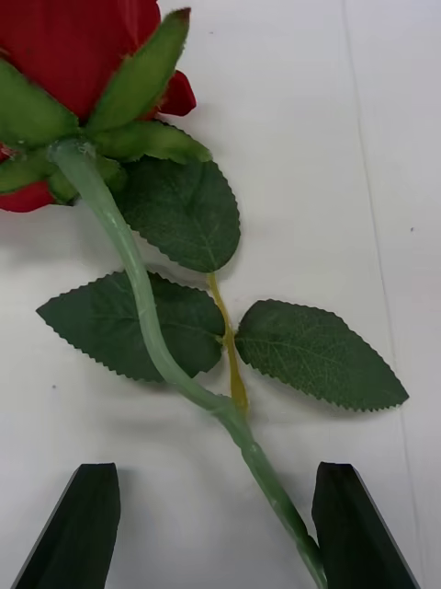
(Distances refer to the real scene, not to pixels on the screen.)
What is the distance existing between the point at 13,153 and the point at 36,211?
3.6 centimetres

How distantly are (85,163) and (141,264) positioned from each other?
29 millimetres

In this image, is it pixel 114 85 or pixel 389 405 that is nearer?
pixel 114 85

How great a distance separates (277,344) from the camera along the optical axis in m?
0.109

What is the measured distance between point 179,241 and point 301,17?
0.113 m

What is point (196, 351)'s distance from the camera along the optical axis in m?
0.108

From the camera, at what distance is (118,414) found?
0.364ft

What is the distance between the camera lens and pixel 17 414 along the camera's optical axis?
10.9 cm

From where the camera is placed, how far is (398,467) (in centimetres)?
11.3

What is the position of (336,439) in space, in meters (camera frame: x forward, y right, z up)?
(0.114, 0.038, -0.046)

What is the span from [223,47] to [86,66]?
8.6 centimetres

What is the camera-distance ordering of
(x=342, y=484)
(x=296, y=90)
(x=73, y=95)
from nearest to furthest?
(x=73, y=95) < (x=342, y=484) < (x=296, y=90)

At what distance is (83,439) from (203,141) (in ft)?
0.357

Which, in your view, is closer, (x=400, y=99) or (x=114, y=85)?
(x=114, y=85)

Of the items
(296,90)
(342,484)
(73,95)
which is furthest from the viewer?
(296,90)

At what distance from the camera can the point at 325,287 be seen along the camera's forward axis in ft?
0.406

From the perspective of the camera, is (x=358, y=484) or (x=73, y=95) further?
(x=358, y=484)

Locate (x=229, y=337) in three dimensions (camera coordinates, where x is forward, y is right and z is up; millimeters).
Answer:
(114, 3, -13)

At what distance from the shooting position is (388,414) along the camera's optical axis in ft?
0.382

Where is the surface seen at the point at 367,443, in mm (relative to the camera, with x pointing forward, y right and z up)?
(114, 47, -47)

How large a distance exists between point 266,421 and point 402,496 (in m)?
0.049

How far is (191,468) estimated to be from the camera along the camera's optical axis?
109 mm

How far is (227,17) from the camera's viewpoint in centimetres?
14.3
